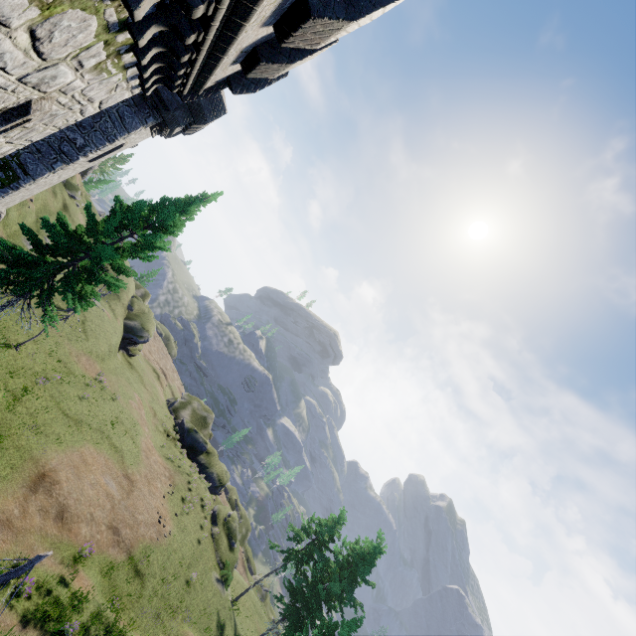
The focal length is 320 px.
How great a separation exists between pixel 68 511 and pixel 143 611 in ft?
23.5

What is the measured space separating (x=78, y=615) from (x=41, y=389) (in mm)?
13333

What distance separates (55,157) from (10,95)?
14650mm

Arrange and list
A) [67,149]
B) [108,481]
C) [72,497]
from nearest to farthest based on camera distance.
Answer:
[67,149] → [72,497] → [108,481]

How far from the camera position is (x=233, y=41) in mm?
4609

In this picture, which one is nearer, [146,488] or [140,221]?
[140,221]

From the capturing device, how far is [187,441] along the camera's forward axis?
139ft

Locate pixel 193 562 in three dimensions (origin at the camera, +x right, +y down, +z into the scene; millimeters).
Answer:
(-9933, 19511, 25328)

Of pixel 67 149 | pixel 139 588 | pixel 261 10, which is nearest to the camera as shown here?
pixel 261 10

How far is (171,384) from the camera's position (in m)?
67.8

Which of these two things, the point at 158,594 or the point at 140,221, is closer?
the point at 140,221

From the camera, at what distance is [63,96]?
532 cm

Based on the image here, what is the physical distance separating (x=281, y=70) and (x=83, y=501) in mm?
23412

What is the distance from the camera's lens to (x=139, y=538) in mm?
21703

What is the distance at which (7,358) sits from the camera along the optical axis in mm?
19375

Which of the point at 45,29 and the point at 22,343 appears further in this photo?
the point at 22,343

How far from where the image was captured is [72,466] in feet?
63.5

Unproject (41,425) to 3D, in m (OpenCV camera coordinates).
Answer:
(-16.51, 6.43, 18.97)

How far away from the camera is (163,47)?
16.2 feet

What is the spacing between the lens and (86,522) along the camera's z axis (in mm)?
17859

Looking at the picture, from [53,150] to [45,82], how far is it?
1461cm

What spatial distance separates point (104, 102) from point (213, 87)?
2.81 meters

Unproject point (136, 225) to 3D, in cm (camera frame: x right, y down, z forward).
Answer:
(-880, -451, 1543)
